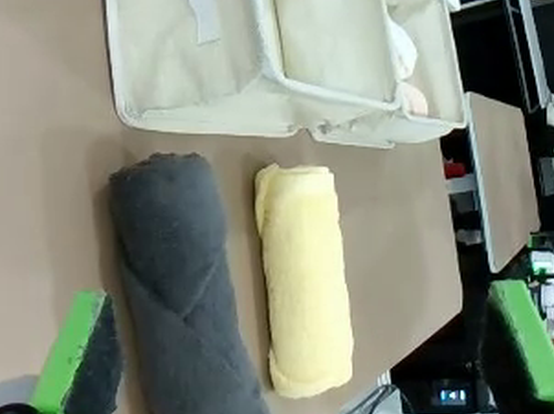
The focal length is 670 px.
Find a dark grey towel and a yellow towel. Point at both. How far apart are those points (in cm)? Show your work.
Dark grey towel: pixel (202, 387), depth ~ 40.8 cm
Yellow towel: pixel (312, 341), depth ~ 57.1 cm
Difference across the image ~ 8.0 cm
Depth difference = 57.1 - 40.8 = 16.3 cm
Distance = sqrt(difference across the image**2 + depth difference**2) = sqrt(8.0**2 + 16.3**2) = 18.2 cm
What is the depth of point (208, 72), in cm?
46.4
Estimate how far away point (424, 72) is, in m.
0.966
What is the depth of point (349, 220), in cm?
80.9
